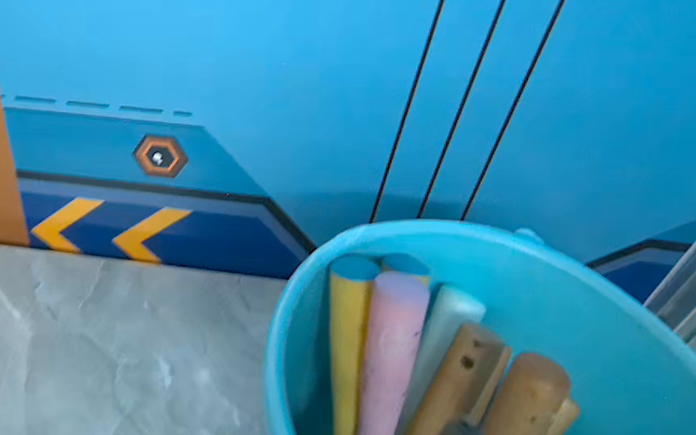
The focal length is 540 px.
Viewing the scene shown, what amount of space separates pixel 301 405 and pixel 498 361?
4.16 inches

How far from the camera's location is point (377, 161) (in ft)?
1.54

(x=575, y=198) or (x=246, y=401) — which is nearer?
(x=246, y=401)

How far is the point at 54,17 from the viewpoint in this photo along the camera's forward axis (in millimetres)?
341

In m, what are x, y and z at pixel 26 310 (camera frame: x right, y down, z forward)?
(-0.275, 0.080, 0.426)

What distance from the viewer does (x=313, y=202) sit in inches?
19.31

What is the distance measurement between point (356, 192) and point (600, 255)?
0.706 ft

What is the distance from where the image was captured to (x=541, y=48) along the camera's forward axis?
0.42 metres

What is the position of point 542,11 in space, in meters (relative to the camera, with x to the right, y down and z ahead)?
(0.119, -0.127, 0.400)

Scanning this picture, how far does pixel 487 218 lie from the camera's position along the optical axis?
522 mm

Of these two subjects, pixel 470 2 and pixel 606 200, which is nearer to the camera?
pixel 470 2

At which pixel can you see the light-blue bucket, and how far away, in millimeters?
(670, 432), 334 millimeters

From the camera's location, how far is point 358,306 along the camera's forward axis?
1.001ft

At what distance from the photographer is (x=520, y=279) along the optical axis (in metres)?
0.36

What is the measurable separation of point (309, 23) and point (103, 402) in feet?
1.00

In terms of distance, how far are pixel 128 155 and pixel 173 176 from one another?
0.04 meters

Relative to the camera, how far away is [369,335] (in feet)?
0.99
